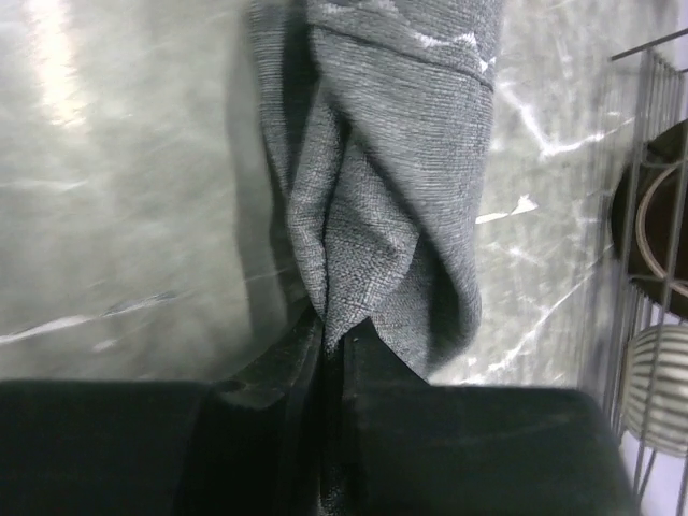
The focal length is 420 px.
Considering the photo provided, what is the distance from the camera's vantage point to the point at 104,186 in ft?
0.34

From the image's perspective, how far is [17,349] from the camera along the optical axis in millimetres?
97

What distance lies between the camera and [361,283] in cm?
11.8

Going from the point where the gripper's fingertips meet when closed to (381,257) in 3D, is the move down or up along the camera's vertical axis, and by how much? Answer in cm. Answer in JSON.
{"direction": "up", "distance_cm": 1.8}

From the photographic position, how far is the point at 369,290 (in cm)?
11.9

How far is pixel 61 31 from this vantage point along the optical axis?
9.4 cm

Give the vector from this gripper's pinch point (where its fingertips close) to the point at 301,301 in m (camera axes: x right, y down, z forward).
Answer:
(-0.013, -0.002, 0.001)

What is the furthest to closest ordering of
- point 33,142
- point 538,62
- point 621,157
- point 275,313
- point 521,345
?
point 621,157
point 521,345
point 538,62
point 275,313
point 33,142

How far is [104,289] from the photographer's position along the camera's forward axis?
108 millimetres

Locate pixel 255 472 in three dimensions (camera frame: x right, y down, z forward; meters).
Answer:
(-0.011, 0.024, 0.046)

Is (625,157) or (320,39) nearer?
(320,39)

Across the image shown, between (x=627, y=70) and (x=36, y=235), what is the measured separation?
15.47 inches

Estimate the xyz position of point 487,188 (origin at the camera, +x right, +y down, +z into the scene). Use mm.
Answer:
(70, -35, 219)

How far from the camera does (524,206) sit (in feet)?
0.81

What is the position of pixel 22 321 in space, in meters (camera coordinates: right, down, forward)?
(-0.077, 0.015, 0.097)

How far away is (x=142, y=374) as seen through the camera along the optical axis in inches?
4.61

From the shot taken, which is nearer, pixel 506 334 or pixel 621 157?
pixel 506 334

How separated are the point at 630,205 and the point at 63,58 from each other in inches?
14.10

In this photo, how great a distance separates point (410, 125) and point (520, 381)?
0.743 feet

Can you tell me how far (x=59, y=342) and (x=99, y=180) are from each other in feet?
0.14

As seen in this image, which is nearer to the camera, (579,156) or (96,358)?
(96,358)

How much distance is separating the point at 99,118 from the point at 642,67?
0.41 metres

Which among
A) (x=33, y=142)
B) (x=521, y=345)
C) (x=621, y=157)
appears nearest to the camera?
(x=33, y=142)

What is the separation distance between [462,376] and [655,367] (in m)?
0.19

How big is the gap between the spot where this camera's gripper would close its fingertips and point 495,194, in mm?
122

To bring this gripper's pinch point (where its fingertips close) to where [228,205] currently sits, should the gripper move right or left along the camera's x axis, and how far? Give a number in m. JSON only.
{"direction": "left", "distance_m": 0.032}

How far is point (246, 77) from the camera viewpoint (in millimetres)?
125
